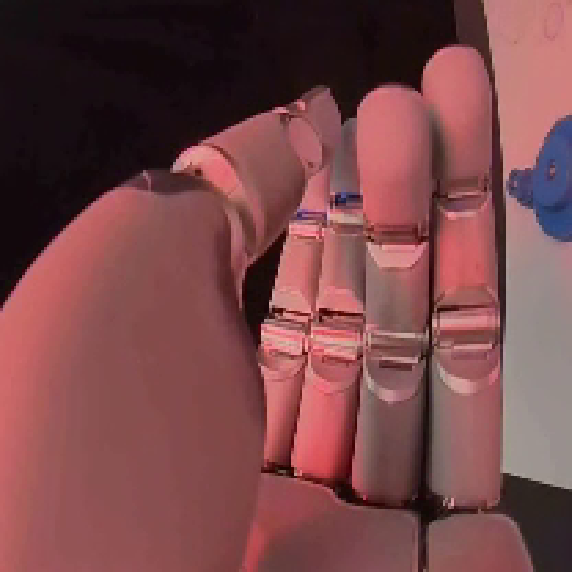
How far back from the lens is the spot at x=177, y=31?
=> about 0.681 m
distance camera the spot at x=15, y=92
=> about 0.642 m
In this picture, how far from the camera is the spot at x=83, y=34?
=> about 0.675 m
What's nearer the camera in this picture, the spot at x=507, y=83 or the spot at x=166, y=125?
=> the spot at x=507, y=83
Please give distance of the spot at x=177, y=31 from the spot at x=15, y=92.
=> about 0.398 m
depth of the spot at x=45, y=116
=> about 0.631 m
